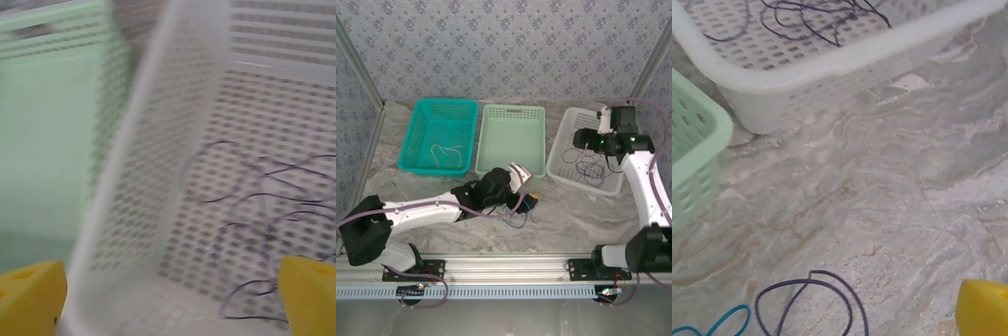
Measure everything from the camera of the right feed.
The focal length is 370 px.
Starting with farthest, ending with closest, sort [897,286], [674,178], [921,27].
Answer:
1. [897,286]
2. [921,27]
3. [674,178]

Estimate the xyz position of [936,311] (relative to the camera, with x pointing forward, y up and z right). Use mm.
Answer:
(247, -92, 62)

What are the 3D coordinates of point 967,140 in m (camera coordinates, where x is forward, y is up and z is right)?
(0.327, 0.024, 0.107)

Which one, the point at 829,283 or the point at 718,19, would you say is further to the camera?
the point at 718,19

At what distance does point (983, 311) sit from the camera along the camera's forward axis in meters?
0.09

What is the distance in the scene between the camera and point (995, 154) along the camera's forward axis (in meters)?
0.33

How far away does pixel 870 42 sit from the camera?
0.674ft

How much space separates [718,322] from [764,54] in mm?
222

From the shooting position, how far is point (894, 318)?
23.8 centimetres

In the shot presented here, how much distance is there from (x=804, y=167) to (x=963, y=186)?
0.13 m

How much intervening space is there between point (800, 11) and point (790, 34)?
0.03 meters

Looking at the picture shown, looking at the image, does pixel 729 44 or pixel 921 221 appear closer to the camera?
pixel 921 221

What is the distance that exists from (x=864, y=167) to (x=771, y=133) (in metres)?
0.08

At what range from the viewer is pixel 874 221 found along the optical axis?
0.27 meters

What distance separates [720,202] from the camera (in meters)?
0.25

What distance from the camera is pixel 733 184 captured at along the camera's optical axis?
0.26 m

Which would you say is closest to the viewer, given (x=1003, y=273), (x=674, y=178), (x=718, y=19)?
(x=674, y=178)

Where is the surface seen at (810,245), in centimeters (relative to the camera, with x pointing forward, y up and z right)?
(25.0, -5.2, -2.0)

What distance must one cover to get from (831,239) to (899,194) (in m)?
0.07

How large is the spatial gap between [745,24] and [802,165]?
0.514 ft

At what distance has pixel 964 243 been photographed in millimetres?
276

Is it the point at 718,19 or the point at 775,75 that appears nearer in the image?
the point at 775,75

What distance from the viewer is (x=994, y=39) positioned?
407mm
